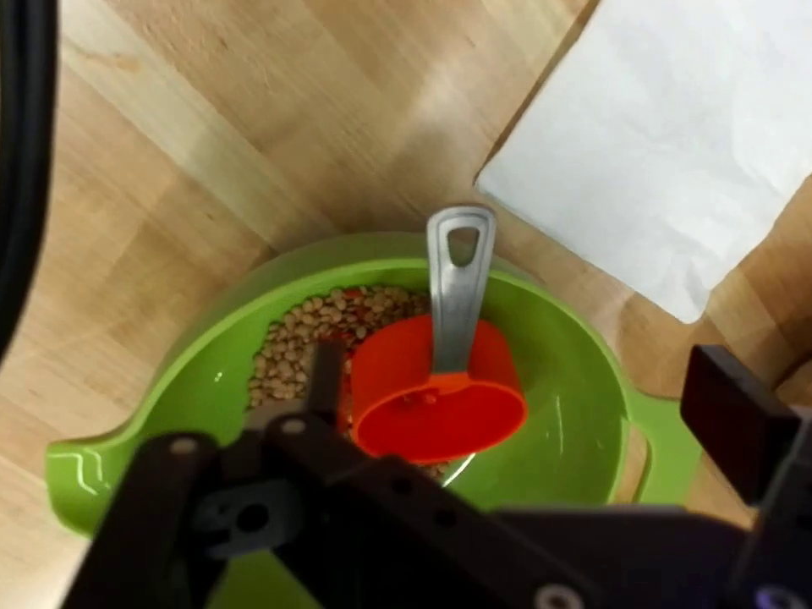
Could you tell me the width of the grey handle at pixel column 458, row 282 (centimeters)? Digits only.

1.7

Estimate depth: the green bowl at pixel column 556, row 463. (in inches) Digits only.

11.1

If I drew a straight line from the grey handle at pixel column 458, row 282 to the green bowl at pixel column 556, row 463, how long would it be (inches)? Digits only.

5.2

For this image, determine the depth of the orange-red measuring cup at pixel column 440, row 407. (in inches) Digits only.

11.6

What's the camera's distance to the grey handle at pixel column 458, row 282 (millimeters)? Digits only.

189

